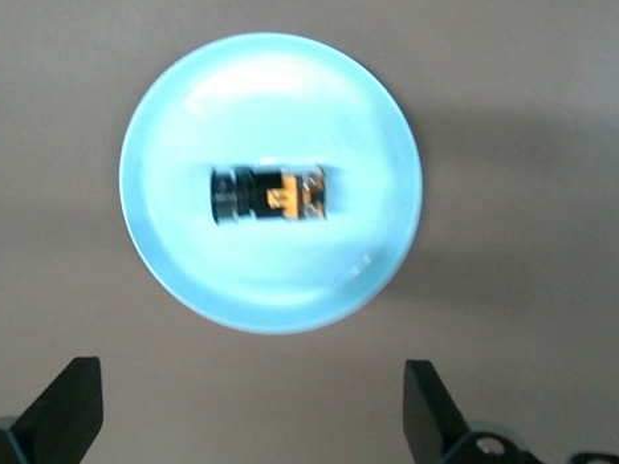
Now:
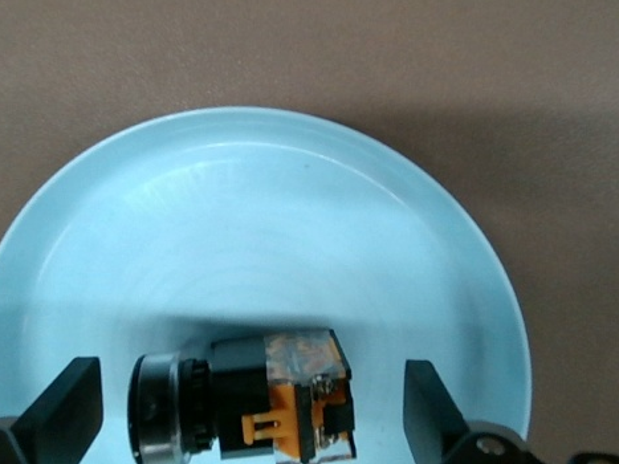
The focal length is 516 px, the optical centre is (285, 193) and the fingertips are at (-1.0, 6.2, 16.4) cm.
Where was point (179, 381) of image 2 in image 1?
[236, 177]
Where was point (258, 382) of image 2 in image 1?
[277, 178]
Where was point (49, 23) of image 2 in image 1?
out of view
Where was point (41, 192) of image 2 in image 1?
[161, 79]
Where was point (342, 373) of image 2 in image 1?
[321, 175]
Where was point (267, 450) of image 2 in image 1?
[279, 214]
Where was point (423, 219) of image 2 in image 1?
[372, 105]
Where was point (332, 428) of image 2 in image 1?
[314, 202]
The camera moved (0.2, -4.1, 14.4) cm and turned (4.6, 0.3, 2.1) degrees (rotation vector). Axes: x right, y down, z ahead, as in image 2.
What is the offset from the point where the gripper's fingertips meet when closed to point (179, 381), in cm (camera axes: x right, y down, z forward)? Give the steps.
Same point in image 1: (236, 177)
Lens distortion: small
Corrected for the turn = (236, 177) rotated by (-4.6, -0.3, -2.1) degrees = (233, 220)
Parallax in y = 220 - 381 = -161 px
Pixels from centre = 220 - 193 = 27 px
Depth = (focal length * move down - pixels from centre * move ahead) / parallax = (516 * (-4.1) - 27 * 14.4) / (-161) = (-2115.6 - 388.8) / (-161) = -2504.4 / (-161) = 15.6 cm
Right of the camera = (x - centre x) * depth / focal length = (179 - 285) * 15.6 / 516 = -3.2 cm
Down from the camera = (y - centre y) * depth / focal length = (381 - 193) * 15.6 / 516 = 5.7 cm
Offset = (right, down, depth) - fingertips = (-3.2, 5.7, 15.6) - (-1.0, 6.2, 16.4) = (-2.2, -0.5, -0.8) cm
Between the fingers? maybe
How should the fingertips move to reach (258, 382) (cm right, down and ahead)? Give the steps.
Same point in image 1: (277, 178)
Lens distortion: small
Corrected for the turn = (277, 178) rotated by (-4.6, -0.3, -2.1) degrees = (275, 220)
Parallax in y = 220 - 382 = -162 px
Pixels from centre = 220 - 193 = 27 px
Depth = (focal length * move down - pixels from centre * move ahead) / parallax = (516 * (-4.1) - 27 * 14.4) / (-162) = (-2115.6 - 388.8) / (-162) = -2504.4 / (-162) = 15.5 cm
Right of the camera = (x - centre x) * depth / focal length = (258 - 285) * 15.5 / 516 = -0.8 cm
Down from the camera = (y - centre y) * depth / focal length = (382 - 193) * 15.5 / 516 = 5.7 cm
Offset = (right, down, depth) - fingertips = (-0.8, 5.7, 15.5) - (-1.0, 6.2, 16.4) = (0.2, -0.5, -0.9) cm
Between the fingers? yes
